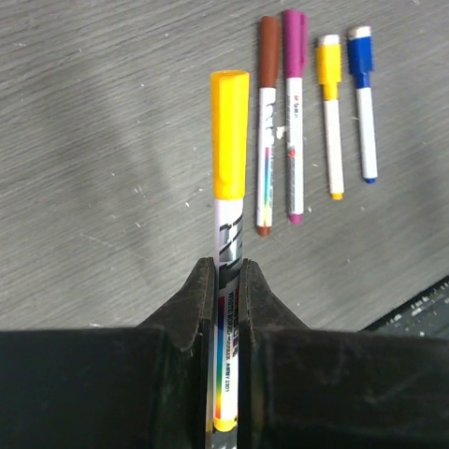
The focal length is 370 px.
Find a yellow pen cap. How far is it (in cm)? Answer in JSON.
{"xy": [230, 84], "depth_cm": 11.2}
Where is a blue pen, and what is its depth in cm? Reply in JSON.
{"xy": [358, 36], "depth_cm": 24.7}
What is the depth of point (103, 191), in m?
0.22
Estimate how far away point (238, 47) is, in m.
0.23
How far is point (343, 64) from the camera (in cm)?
26.0
